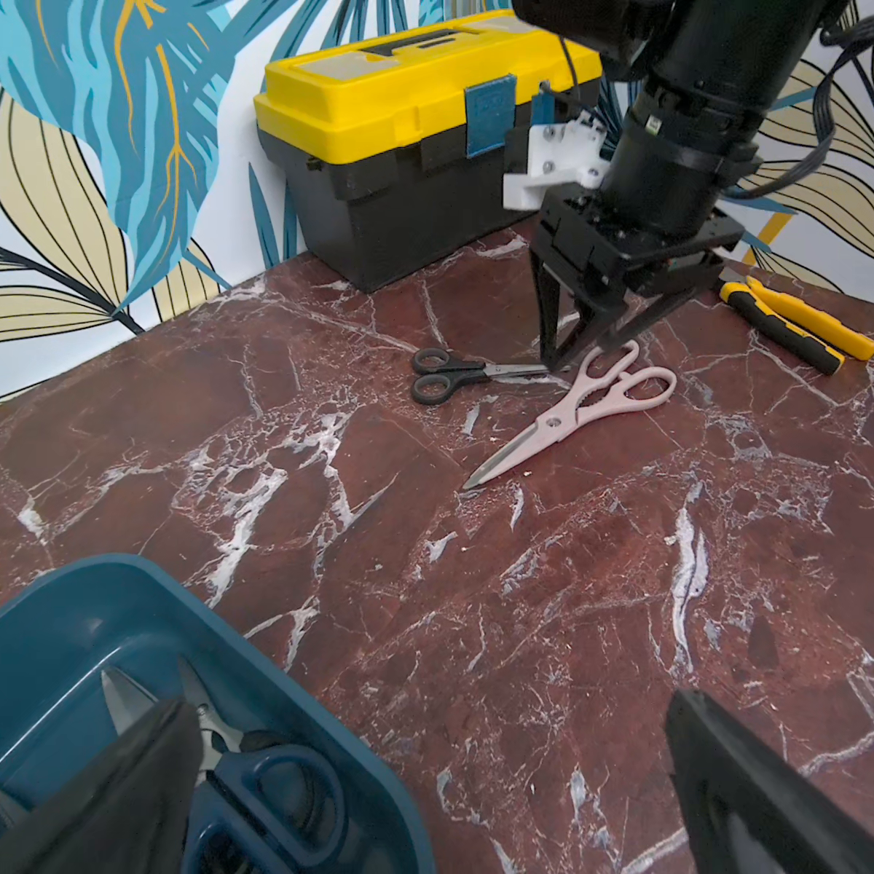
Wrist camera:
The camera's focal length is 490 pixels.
the black-handled scissors located at (444, 371) side-to-side offset from the jaws - Right: 12 millimeters.
the black-handled scissors located at (444, 371) depth along approach from the fingertips - 343 millimeters.
